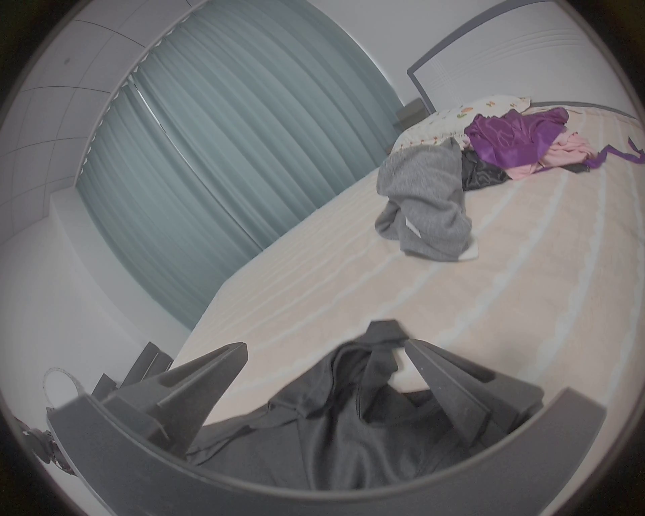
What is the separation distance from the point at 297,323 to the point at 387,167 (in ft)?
1.02

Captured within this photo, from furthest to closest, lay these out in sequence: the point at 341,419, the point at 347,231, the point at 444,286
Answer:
the point at 347,231 → the point at 444,286 → the point at 341,419

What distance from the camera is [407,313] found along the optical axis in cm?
17.6

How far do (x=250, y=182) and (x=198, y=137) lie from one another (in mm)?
597

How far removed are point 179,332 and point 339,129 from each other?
281.3cm

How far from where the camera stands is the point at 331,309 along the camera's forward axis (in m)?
0.26

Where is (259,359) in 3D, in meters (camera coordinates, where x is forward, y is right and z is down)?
(0.266, -0.108, 0.176)

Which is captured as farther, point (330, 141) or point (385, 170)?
point (330, 141)

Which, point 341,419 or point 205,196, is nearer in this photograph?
point 341,419

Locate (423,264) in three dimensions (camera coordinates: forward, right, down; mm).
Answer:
(212, 136, 8)

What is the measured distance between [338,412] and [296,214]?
1370mm

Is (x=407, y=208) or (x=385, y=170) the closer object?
(x=407, y=208)

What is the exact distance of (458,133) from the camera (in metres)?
0.43

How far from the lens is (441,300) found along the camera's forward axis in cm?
15.9

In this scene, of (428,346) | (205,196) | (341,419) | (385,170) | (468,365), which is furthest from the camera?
(205,196)

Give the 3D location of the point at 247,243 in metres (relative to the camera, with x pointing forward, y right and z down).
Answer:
(1.451, -0.651, -0.136)

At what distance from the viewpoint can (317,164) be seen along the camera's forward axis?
123.1cm

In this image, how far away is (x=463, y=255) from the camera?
0.17 meters

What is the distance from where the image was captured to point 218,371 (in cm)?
6.2

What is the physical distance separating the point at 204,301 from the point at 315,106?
2178 mm

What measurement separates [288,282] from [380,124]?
146.8 centimetres

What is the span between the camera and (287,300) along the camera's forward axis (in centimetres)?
37.7

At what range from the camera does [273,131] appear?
3.581 feet
